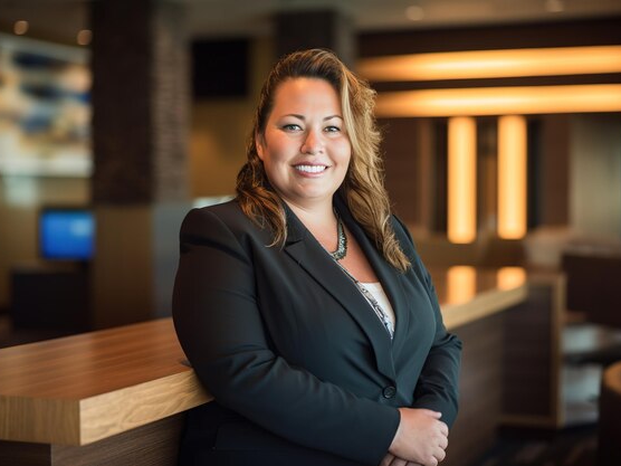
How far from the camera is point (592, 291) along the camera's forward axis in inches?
230

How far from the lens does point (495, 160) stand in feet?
38.5

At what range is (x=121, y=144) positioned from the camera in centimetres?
935

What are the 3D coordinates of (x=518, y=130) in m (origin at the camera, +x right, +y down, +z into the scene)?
(2.52, -1.25, 11.68)

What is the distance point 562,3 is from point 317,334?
8230mm

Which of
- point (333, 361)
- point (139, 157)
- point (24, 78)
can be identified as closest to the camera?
point (333, 361)

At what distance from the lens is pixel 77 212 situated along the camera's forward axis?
9466 millimetres

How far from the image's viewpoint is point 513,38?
34.6ft

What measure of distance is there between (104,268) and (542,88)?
174 inches

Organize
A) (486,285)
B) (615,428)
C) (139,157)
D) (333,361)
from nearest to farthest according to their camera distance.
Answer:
(333,361) < (615,428) < (486,285) < (139,157)

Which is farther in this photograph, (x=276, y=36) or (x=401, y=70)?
(x=276, y=36)

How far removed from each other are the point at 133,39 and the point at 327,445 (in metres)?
7.94

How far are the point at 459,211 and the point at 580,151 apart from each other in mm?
1638

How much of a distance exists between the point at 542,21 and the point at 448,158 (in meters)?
2.22

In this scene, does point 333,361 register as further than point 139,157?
No

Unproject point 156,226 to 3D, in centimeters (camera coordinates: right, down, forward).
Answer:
(-145, -6, 913)

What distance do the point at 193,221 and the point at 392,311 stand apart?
19.3 inches

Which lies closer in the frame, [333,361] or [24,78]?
[333,361]

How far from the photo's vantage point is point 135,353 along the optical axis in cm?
236

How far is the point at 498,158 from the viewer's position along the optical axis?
38.3ft

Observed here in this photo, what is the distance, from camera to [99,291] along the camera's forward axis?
931 centimetres

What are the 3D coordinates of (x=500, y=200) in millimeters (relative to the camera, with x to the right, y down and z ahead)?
(2302, -391, 11651)

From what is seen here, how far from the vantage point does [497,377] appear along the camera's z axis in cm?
506
